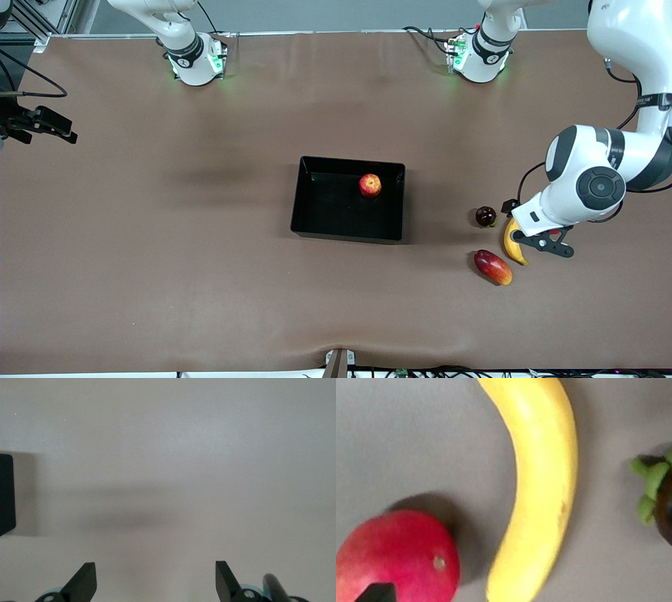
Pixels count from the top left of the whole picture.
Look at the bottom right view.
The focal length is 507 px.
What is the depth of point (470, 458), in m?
0.335
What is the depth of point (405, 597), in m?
0.297
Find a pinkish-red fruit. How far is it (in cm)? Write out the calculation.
Pixel: (395, 568)
Opposite edges: (340, 548), (457, 588)
Size in the image = sqrt((457 - 340)^2 + (588 - 548)^2) = 124 px
Real size: about 7.5 cm
Distance from the camera = focal length * real size / size in the image = 507 * 7.5 / 124 = 30.7 cm
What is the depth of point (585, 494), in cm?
33.2
